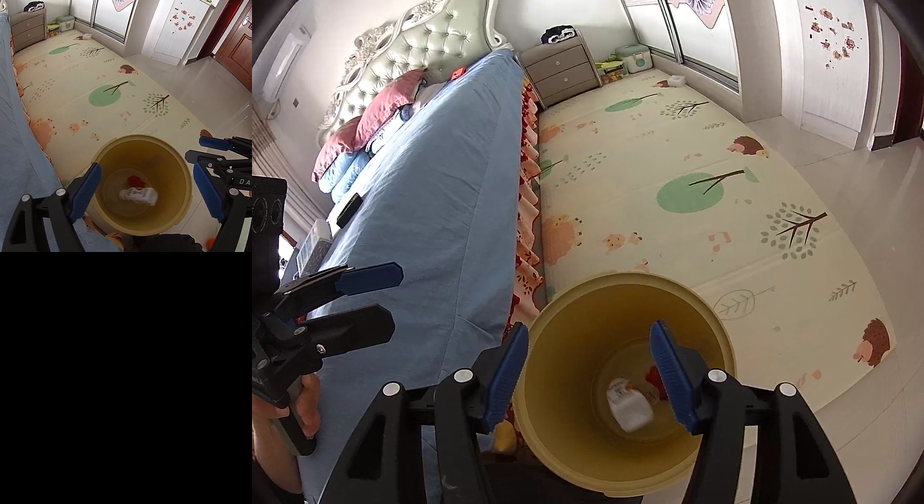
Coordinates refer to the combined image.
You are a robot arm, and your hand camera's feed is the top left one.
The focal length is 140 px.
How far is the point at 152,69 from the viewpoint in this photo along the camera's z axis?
3.615ft

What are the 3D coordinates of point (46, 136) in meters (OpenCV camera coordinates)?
(-0.404, 0.051, 0.618)

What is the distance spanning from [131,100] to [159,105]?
18.2 cm

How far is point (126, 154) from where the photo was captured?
0.498m

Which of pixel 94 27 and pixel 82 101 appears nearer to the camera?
pixel 82 101

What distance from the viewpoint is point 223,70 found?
1593mm

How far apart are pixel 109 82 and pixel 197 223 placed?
0.988 meters

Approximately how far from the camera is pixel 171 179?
44.7cm

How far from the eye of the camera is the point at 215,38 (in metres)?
1.382

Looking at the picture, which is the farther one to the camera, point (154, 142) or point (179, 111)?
point (179, 111)

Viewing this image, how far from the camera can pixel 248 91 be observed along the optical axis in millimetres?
1504

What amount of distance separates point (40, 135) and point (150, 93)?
723 mm

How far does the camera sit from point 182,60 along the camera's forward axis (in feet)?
3.982

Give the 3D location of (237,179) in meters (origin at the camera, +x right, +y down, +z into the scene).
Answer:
(0.107, 0.054, 0.095)

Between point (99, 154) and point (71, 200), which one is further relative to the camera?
point (99, 154)

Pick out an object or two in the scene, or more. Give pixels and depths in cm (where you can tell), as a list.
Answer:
- white wrapper (138, 197)
- yellow bin (188, 175): 35.7 cm
- red scrap (134, 180): 55.6 cm

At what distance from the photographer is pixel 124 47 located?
104.2cm

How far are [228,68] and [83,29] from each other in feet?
7.114
